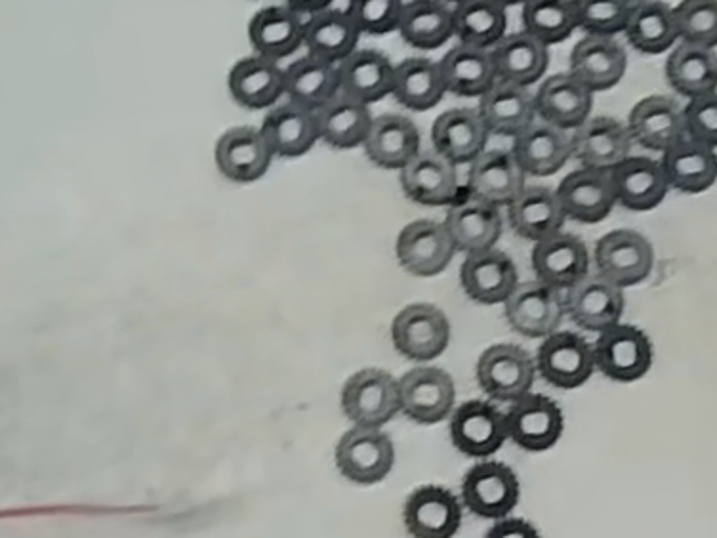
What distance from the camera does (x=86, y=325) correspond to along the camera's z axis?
245mm

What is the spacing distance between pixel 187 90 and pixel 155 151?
13 millimetres

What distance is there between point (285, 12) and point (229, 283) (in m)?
0.054

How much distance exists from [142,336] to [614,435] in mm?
90

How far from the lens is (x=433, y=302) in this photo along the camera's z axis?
24.2cm

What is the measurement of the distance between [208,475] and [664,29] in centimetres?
12.1

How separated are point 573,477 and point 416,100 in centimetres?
7.7

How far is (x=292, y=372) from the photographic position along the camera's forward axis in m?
0.242

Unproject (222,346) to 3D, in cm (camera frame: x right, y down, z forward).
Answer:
(-2.6, 1.5, 24.4)

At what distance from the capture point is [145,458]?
9.42 inches

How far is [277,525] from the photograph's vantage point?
9.30 inches

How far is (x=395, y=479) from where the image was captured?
0.236 m

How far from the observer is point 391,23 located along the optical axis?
25.2 centimetres

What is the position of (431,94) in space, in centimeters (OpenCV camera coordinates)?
(1.4, -3.4, 24.9)

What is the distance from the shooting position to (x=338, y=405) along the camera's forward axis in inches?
9.44

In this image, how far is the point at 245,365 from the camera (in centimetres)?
24.3

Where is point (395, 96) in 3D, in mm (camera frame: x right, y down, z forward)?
(7, -33, 249)

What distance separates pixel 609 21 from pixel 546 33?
12mm
